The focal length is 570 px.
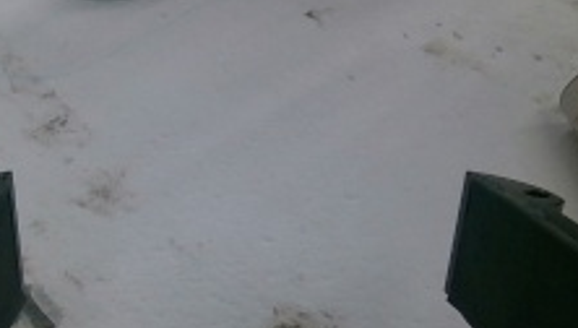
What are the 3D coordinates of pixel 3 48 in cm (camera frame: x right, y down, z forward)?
(-11.5, -4.8, 21.6)

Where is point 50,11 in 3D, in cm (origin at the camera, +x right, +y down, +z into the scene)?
(-10.4, -6.7, 23.8)

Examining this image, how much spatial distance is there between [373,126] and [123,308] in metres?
0.107

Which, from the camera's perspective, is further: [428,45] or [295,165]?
[428,45]

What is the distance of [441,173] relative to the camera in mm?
190

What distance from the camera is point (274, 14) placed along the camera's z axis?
0.814 feet

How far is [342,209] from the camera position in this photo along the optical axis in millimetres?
175

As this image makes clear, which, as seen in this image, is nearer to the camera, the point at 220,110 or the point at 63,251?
the point at 63,251

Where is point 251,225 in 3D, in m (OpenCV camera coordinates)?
(-0.011, 0.018, 0.167)

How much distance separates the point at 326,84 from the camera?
21.7cm

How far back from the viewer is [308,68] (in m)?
0.223

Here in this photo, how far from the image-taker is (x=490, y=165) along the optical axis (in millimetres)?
195

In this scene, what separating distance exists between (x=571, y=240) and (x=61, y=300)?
0.117 m

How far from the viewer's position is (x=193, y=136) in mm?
190

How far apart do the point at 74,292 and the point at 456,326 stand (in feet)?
0.328

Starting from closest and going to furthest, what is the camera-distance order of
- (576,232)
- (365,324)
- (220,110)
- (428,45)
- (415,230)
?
(576,232) < (365,324) < (415,230) < (220,110) < (428,45)

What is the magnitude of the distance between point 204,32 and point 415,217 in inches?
4.58

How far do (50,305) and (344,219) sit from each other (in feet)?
0.287

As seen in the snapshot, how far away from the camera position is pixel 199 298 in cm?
14.7

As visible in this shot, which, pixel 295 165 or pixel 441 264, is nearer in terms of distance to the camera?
pixel 441 264

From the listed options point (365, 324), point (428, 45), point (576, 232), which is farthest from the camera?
point (428, 45)

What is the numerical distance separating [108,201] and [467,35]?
16.2 cm

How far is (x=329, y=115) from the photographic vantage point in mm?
205
